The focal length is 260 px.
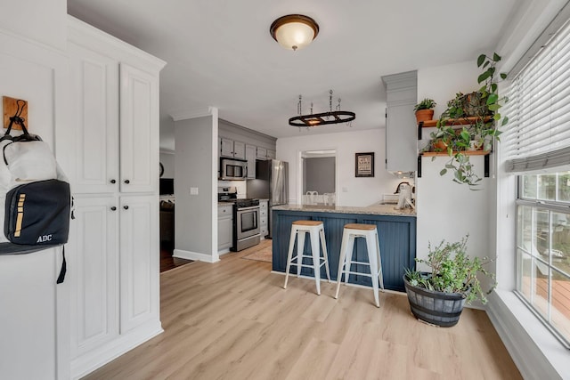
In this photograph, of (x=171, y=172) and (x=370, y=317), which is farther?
(x=171, y=172)

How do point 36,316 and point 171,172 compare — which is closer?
point 36,316

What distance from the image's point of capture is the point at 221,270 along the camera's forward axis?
12.0 ft

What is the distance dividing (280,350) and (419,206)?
1.90 m

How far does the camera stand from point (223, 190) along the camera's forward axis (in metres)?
5.44

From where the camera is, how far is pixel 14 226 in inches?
42.0

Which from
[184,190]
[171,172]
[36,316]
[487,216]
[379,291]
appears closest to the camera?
[36,316]

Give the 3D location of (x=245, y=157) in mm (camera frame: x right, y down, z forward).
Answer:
(-810, -674, 5406)

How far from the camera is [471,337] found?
2.04 meters

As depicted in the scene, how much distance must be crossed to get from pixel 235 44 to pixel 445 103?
6.85ft

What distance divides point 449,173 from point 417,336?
1.53 metres

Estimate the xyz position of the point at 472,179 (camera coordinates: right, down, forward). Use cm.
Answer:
(177, -10, 249)

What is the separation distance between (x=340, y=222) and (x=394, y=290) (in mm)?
939

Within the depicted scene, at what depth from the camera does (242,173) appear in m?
5.33

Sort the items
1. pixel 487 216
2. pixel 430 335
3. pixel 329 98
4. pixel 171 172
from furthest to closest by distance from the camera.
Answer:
1. pixel 171 172
2. pixel 329 98
3. pixel 487 216
4. pixel 430 335

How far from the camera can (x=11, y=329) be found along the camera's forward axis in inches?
46.6

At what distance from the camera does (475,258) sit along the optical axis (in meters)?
2.29

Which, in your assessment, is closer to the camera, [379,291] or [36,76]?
[36,76]

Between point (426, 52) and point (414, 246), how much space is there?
1.88 metres

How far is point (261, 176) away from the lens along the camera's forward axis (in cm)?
582

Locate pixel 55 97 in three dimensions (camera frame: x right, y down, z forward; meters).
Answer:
(-1.15, -0.47, 1.33)

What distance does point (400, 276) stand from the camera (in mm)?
2865

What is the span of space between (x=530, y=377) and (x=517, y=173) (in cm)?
136
